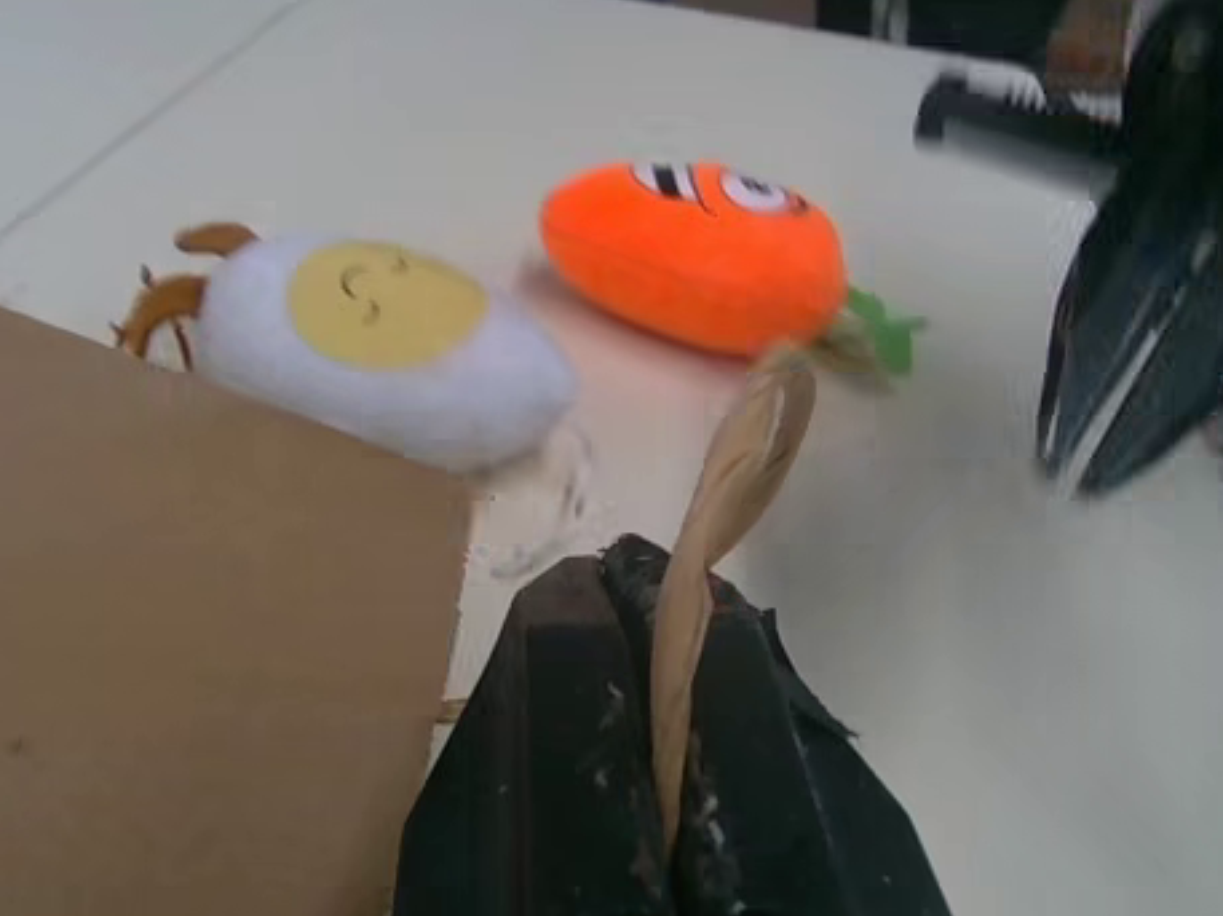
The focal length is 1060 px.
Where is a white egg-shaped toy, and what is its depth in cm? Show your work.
Position in the image: (367, 338)
Endpoints: (208, 276), (563, 413)
Apparent span = sqrt((563 - 208)^2 + (413 - 276)^2) = 381 px
True span ≈ 9.3 cm
Depth = focal length * true span / apparent span = 1060 * 9.3 / 381 = 25.9 cm
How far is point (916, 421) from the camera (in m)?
0.304
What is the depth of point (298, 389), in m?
0.245
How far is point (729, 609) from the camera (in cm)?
7.4
